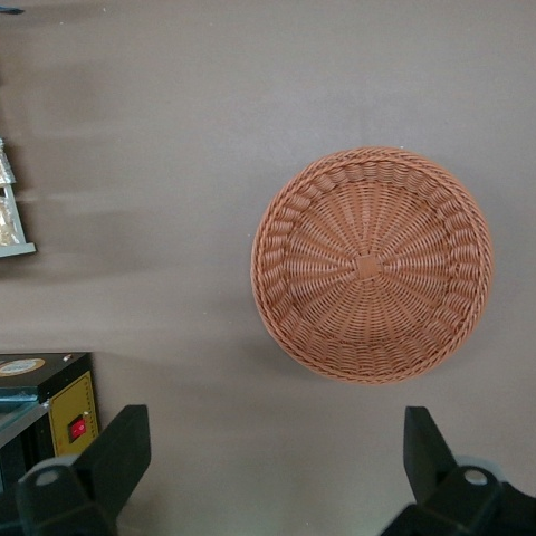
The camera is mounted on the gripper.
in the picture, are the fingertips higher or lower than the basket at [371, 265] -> lower
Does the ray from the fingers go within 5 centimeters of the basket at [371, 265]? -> nope
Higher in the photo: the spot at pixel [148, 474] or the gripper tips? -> the gripper tips
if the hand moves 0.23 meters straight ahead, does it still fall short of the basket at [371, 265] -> yep
